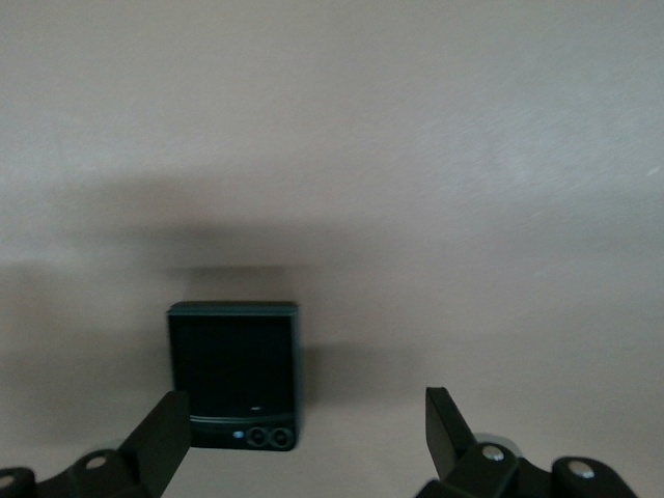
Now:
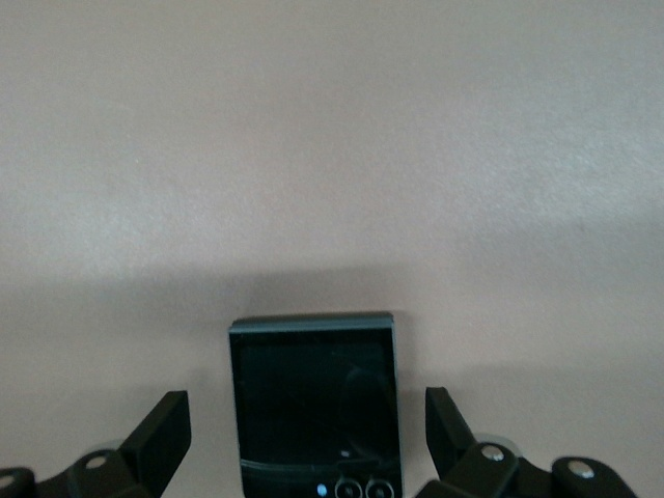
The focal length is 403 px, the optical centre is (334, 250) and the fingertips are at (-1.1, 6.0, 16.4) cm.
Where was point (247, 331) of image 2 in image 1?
[182, 314]
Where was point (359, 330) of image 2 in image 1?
[269, 316]
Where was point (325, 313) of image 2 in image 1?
[247, 300]
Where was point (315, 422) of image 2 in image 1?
[234, 385]
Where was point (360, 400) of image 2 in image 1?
[268, 369]
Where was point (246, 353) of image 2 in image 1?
[181, 330]
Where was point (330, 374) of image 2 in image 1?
[246, 348]
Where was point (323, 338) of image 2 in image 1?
[242, 321]
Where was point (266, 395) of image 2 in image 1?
[196, 363]
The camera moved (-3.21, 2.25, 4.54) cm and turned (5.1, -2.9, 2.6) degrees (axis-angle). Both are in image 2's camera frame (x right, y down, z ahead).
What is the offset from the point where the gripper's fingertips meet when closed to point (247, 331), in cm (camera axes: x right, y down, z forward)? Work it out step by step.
Same point in image 1: (182, 314)
Lens distortion: small
Corrected for the turn = (182, 314) rotated by (-5.1, 2.9, -2.6) degrees = (206, 356)
Shift in x = 206 - 247 = -41 px
Pixels from centre = 206 - 334 = -128 px
Depth = (focal length * move right - pixels from centre * move ahead) / shift = (403 * (-3.21) - (-128) * 4.54) / (-41) = (-1293.63 - (-581.12)) / (-41) = -712.51 / (-41) = 17.4 cm
Right of the camera = (x - centre x) * depth / focal length = (247 - 334) * 17.4 / 403 = -3.8 cm
Down from the camera = (y - centre y) * depth / focal length = (331 - 250) * 17.4 / 403 = 3.5 cm
From the fingertips = (right, down, depth) - fingertips = (-3.8, 3.5, 17.4) - (-1.1, 6.0, 16.4) = (-2.7, -2.5, 1.0) cm
Between the fingers? no
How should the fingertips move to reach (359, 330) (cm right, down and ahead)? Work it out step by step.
Same point in image 1: (269, 316)
Lens distortion: small
Corrected for the turn = (269, 316) rotated by (-5.1, 2.9, -2.6) degrees = (293, 355)
Shift in x = 293 - 359 = -66 px
Pixels from centre = 293 - 334 = -41 px
Depth = (focal length * move right - pixels from centre * move ahead) / shift = (403 * (-3.21) - (-41) * 4.54) / (-66) = (-1293.63 - (-186.14)) / (-66) = -1107.49 / (-66) = 16.8 cm
Right of the camera = (x - centre x) * depth / focal length = (359 - 334) * 16.8 / 403 = 1.0 cm
Down from the camera = (y - centre y) * depth / focal length = (330 - 250) * 16.8 / 403 = 3.3 cm
From the fingertips = (right, down, depth) - fingertips = (1.0, 3.3, 16.8) - (-1.1, 6.0, 16.4) = (2.1, -2.7, 0.4) cm
Between the fingers? no
